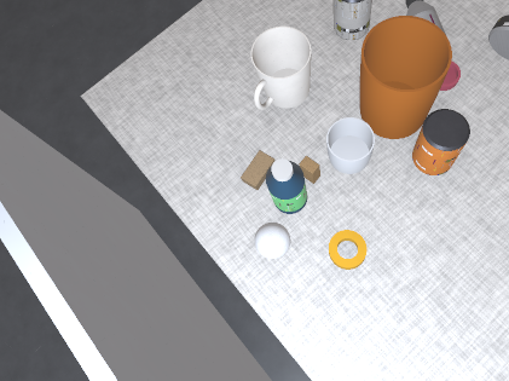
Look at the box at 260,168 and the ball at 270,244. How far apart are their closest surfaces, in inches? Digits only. 2.6
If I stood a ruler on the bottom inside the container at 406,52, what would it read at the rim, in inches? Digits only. 7.3
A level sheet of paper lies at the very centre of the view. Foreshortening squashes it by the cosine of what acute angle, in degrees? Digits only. 18
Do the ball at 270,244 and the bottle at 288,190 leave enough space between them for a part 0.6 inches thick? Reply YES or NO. YES.
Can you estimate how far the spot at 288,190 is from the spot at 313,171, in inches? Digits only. 3.2
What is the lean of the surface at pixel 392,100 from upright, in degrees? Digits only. 1
